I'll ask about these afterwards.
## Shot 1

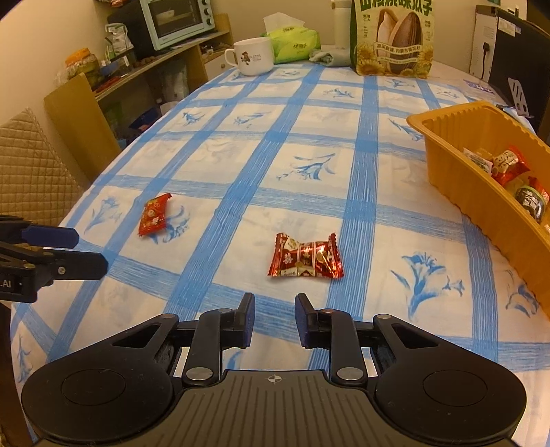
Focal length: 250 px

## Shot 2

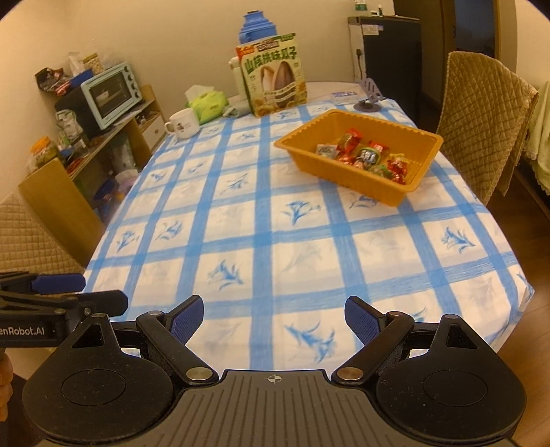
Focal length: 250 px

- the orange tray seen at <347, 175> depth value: 403 mm
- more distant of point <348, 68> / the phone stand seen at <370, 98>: point <348, 68>
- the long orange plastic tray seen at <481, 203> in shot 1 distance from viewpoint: 168 mm
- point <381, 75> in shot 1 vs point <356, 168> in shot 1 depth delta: 182 mm
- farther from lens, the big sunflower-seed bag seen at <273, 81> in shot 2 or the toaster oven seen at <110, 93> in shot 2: the toaster oven
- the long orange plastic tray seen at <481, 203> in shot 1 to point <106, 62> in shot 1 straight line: 1275 mm
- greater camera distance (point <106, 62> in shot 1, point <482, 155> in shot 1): point <106, 62> in shot 1
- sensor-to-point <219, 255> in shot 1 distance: 213 mm
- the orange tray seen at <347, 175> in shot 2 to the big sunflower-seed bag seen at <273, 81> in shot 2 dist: 471 mm
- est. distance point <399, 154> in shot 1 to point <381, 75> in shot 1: 317 mm
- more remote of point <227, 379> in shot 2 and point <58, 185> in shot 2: point <58, 185> in shot 2
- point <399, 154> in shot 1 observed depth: 265 mm
